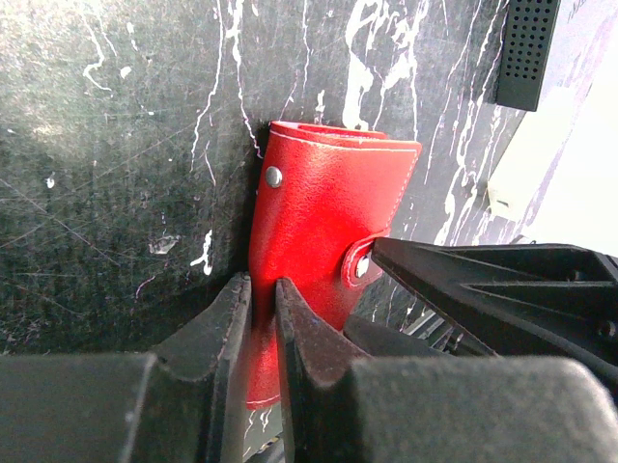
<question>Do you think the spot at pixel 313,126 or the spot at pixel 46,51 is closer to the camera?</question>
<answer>Should be the spot at pixel 46,51.</answer>
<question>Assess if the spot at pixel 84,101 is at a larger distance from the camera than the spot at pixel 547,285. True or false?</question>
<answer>False.</answer>
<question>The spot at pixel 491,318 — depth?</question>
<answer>I'd say 0.139 m.</answer>
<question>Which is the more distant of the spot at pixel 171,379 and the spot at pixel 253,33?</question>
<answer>the spot at pixel 253,33</answer>
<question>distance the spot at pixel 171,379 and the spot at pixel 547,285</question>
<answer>0.145 m or so.</answer>
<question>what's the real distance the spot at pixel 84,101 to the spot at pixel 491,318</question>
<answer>Looks like 0.132 m.</answer>
